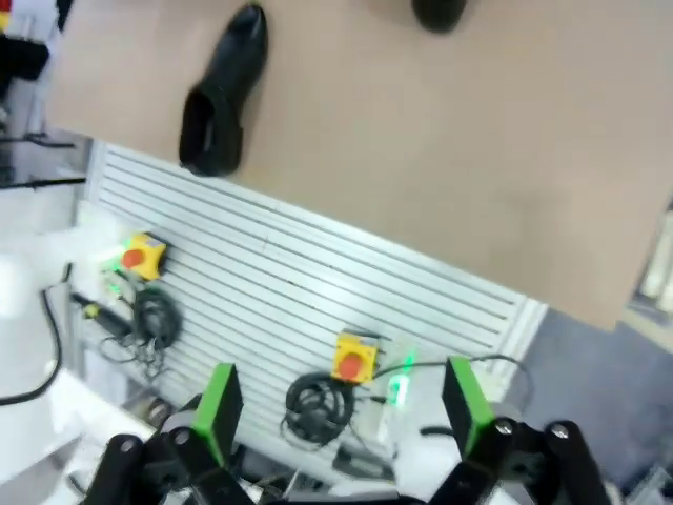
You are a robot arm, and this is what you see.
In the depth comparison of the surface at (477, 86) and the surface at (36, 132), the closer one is the surface at (477, 86).
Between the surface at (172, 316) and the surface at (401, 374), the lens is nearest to the surface at (401, 374).
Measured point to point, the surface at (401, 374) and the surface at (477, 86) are 505 mm apart.
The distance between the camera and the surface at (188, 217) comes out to 758 mm.
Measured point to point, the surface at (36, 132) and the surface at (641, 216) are 2711 mm apart.
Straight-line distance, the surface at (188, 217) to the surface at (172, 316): 229 mm.
